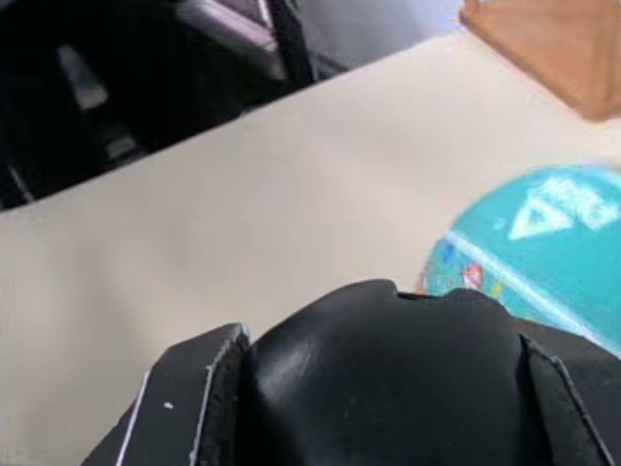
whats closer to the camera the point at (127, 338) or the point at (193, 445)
point at (193, 445)
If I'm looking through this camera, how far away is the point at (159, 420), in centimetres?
6.7
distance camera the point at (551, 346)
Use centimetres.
7.9
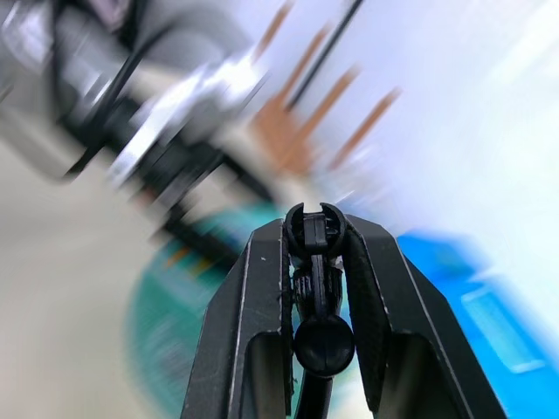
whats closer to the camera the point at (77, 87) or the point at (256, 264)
point at (256, 264)
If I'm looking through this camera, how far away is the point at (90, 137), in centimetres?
19.0
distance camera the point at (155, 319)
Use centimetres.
22.3
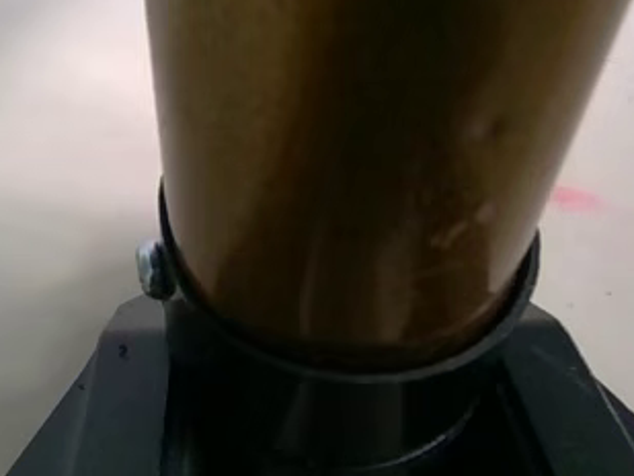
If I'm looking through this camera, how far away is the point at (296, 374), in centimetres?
6.2
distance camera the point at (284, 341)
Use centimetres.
6.2
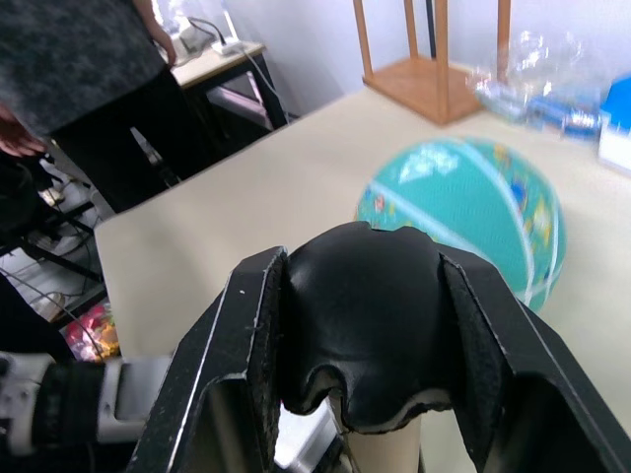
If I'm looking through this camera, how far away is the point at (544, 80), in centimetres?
54.8
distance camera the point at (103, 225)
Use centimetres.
73.6
